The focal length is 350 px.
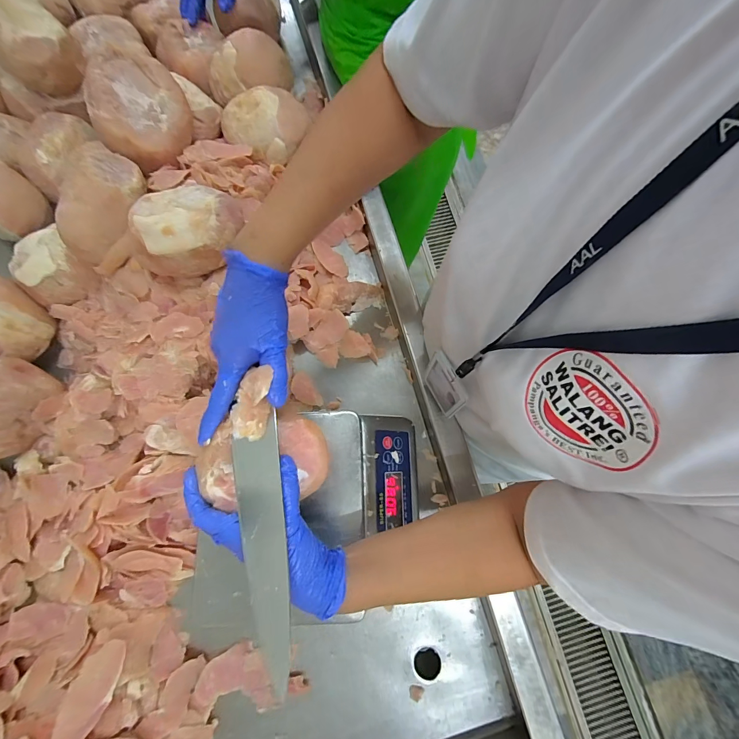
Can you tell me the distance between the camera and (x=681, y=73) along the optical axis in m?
0.14

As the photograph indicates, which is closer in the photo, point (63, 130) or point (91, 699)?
point (91, 699)

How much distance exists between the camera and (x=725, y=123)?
0.431 ft

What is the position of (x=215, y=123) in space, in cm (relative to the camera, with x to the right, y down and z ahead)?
(-27.3, -43.5, 61.2)

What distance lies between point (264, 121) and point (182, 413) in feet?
1.55

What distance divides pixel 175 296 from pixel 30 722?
506mm

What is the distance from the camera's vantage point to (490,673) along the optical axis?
0.45 meters

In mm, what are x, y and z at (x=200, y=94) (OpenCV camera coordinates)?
(-292, -475, 598)

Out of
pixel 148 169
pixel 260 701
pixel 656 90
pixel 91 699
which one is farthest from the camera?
pixel 148 169

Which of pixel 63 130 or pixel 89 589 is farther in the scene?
pixel 63 130

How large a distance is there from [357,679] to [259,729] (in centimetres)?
13.2

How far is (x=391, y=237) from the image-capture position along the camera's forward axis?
0.55m

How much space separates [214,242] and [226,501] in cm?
33.7

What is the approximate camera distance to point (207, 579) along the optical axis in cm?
37.4

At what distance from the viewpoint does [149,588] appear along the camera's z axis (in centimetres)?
45.6

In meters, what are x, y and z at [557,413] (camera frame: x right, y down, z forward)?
(0.126, 0.029, 0.231)

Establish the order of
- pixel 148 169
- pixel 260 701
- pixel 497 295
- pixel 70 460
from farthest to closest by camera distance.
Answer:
pixel 148 169 → pixel 70 460 → pixel 260 701 → pixel 497 295

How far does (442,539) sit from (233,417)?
21.9cm

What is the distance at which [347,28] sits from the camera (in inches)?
22.20

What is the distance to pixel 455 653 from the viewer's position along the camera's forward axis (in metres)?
0.45

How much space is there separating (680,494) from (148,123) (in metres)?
0.74

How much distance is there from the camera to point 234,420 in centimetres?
30.7

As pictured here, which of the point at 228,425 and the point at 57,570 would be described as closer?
the point at 228,425
